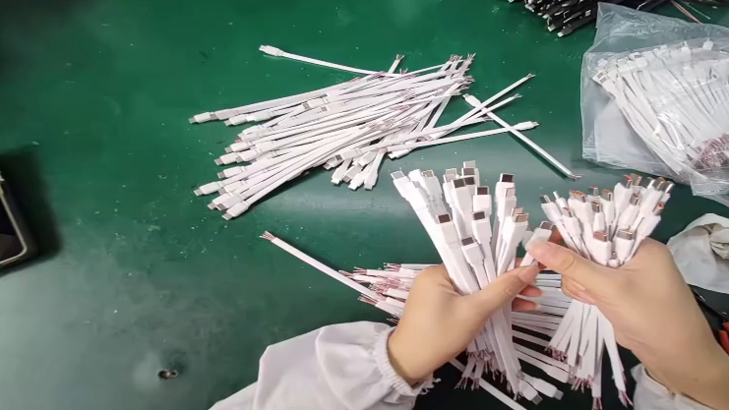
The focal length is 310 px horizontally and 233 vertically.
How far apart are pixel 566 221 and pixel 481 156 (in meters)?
0.191

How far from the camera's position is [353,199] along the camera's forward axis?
337 millimetres

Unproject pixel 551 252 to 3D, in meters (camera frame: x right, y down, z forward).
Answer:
(0.115, 0.038, 0.171)

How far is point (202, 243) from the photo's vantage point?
339 mm

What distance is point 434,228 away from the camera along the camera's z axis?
0.609 feet

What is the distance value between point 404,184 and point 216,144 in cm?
27.0

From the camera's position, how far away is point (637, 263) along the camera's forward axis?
147mm

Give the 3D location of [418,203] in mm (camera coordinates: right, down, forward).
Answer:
(34, -1, 195)

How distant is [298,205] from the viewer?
34.2cm

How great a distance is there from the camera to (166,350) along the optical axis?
0.291 meters

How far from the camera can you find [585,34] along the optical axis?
42.3cm

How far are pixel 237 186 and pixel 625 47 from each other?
529mm

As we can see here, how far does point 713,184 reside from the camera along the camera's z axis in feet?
0.797

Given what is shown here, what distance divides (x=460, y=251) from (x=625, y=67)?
1.289 feet

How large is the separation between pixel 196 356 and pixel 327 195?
0.218 meters

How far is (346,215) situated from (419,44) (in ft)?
1.079

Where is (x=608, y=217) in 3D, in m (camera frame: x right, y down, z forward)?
(0.137, 0.008, 0.151)

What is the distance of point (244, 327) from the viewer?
289 millimetres
